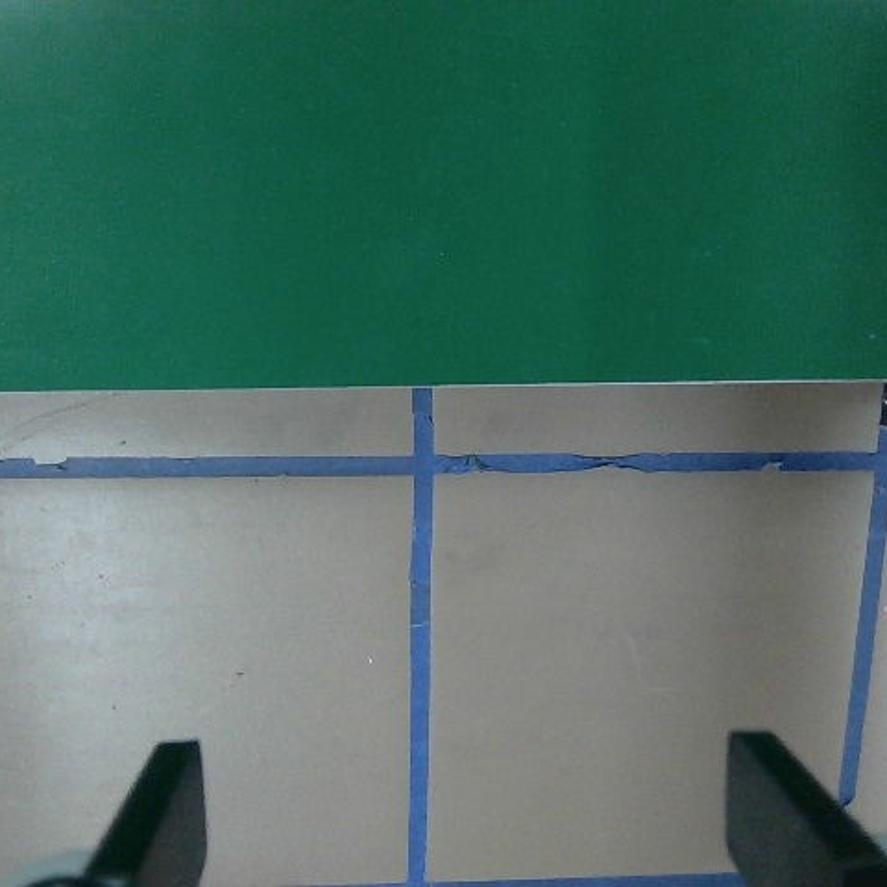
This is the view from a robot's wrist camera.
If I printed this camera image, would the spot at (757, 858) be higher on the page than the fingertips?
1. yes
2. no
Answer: 2. no
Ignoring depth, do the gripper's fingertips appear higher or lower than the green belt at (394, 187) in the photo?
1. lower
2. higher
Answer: 1. lower
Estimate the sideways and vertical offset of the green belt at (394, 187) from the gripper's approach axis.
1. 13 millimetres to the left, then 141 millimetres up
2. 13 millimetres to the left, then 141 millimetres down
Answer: 1. 13 millimetres to the left, then 141 millimetres up
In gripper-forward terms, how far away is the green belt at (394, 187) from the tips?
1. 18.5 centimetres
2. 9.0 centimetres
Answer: 1. 18.5 centimetres
